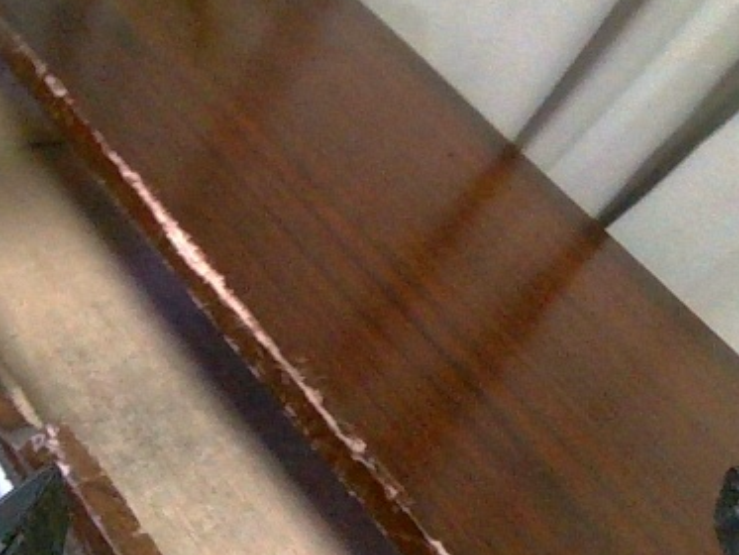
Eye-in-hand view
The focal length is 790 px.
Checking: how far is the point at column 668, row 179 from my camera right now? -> 0.465 m
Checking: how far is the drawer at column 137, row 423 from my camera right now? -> 0.284 m
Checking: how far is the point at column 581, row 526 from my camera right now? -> 0.244 m
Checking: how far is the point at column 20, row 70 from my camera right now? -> 0.267 m
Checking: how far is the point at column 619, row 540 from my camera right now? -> 0.250 m
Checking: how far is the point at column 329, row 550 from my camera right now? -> 0.289 m
